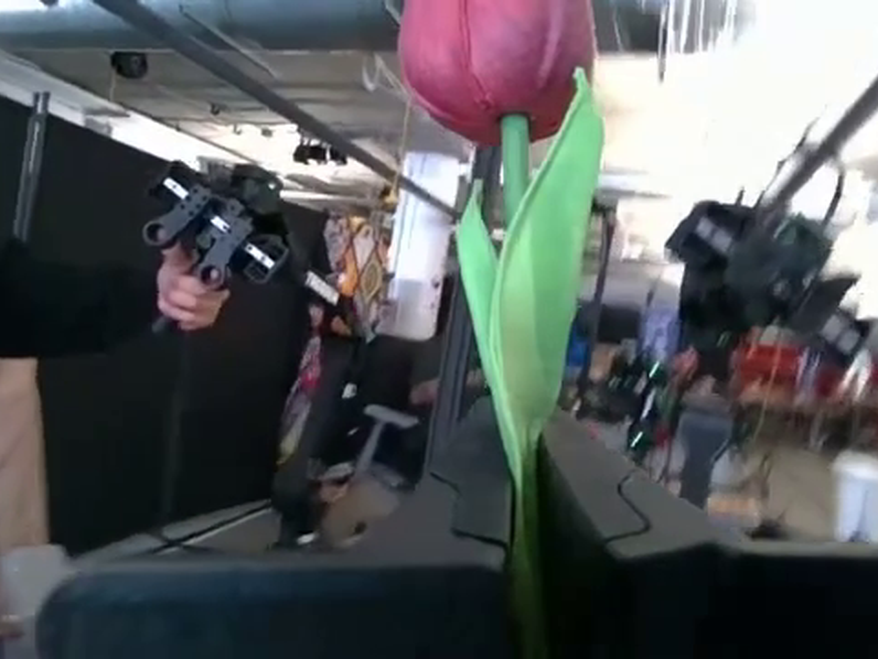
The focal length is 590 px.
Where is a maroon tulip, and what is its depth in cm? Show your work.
Pixel: (498, 66)
Endpoints: (401, 75), (573, 75)
Size in pixels = 573 - 401 = 172 px
Real size ≈ 3.0 cm
Distance from the camera = focal length · real size / size in pixels = 590 · 3.0 / 172 = 10.3 cm
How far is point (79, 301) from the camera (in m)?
0.639
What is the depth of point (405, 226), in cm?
506.8
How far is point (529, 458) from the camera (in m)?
0.083
